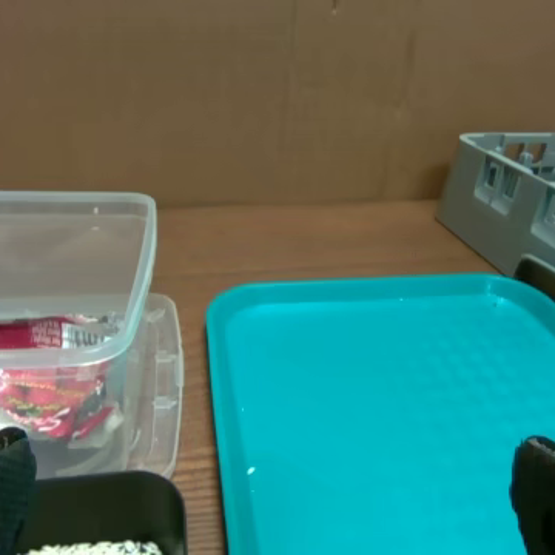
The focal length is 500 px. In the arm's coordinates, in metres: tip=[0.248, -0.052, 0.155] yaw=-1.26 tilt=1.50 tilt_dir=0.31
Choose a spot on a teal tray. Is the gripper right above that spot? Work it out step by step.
Teal tray: at (389, 378)
Spot straight below the gripper: below the image
Gap right in the image ~ 0.091 m
Gap up in the image ~ 0.211 m
Image right, in the arm's axes = (cos(yaw), sin(yaw)) = (cos(-1.26), sin(-1.26)) = (0.306, -0.952)
Image up, in the arm's axes = (-sin(yaw), cos(yaw)) = (0.952, 0.306)
Move = gap right * image right + gap up * image up = 0.091 * (0.306, -0.952) + 0.211 * (0.952, 0.306) = (0.229, -0.022) m
Target = tip + move = (0.248, -0.052) + (0.229, -0.022) = (0.477, -0.074) m
Length of the move = sqrt(0.229**2 + (-0.022)**2) = 0.230 m
Lined up (within 0.02 m)? 0.230 >= 0.02, so no
